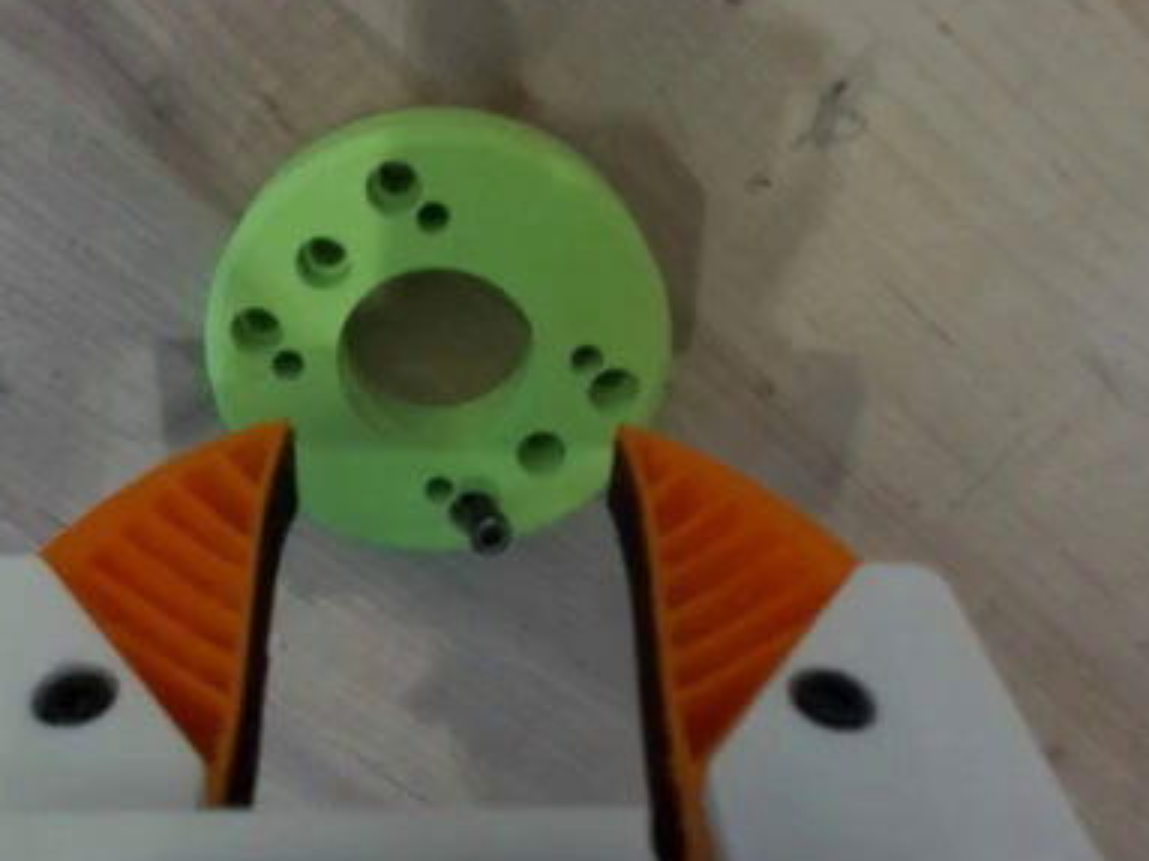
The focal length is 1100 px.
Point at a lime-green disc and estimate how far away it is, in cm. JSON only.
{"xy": [439, 190], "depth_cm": 19.4}
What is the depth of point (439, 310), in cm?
22.3
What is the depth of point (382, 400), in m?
0.228
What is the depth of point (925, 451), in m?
0.243
